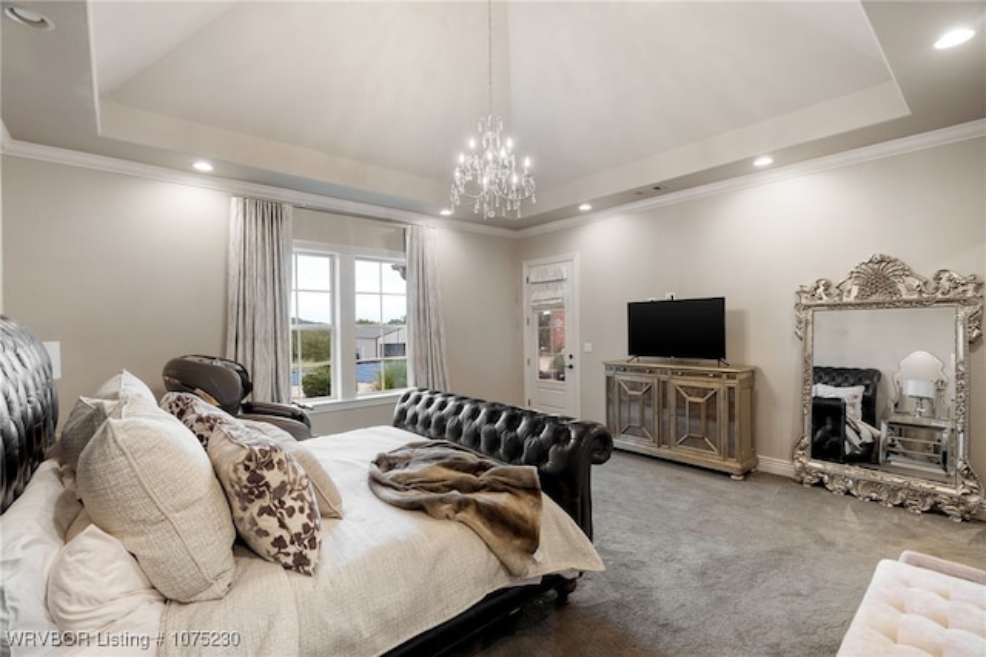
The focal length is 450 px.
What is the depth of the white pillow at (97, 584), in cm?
114.0
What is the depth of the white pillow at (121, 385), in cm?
178.6
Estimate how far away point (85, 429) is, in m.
1.478
